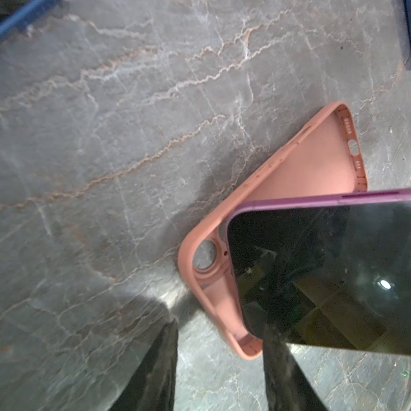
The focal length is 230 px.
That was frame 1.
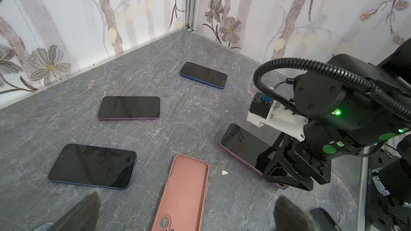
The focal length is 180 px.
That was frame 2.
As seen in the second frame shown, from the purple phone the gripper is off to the right.
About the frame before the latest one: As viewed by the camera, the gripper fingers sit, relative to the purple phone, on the left.
